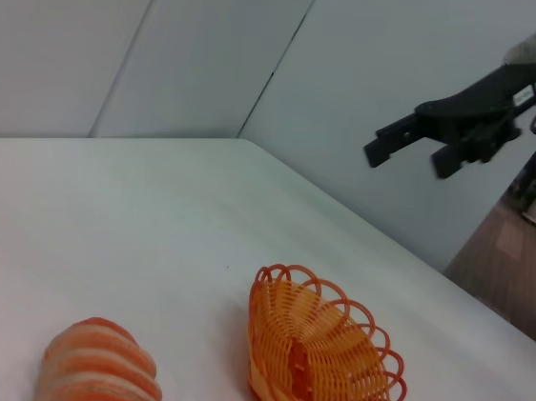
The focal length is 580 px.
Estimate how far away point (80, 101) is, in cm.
59.4
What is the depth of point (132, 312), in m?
0.402
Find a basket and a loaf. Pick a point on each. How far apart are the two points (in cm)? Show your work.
Basket: pixel (321, 346), depth ≈ 41.1 cm
Loaf: pixel (102, 364), depth ≈ 28.5 cm
Gap across the image ≈ 13.1 cm
Depth gap = 41.1 - 28.5 = 12.6 cm
Straight-line distance = sqrt(gap across the image^2 + depth gap^2) = sqrt(13.1^2 + 12.6^2) = 18.2 cm
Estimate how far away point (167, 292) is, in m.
0.445
